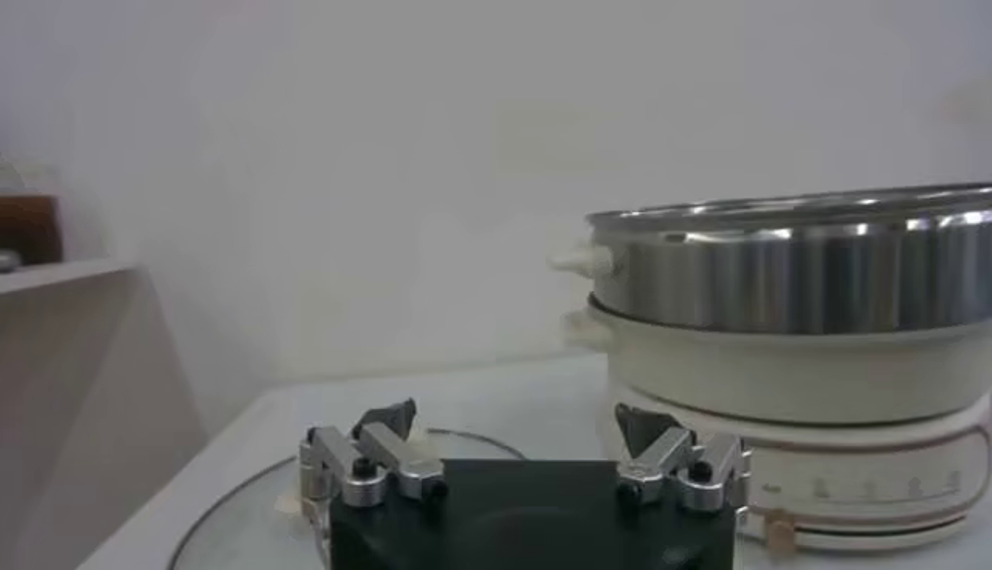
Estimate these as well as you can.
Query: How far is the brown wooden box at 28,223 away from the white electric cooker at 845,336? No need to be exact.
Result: It comes to 88 cm.
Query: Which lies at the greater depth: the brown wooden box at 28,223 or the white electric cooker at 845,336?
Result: The farther one is the brown wooden box.
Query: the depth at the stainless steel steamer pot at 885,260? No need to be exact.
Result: About 28 cm.
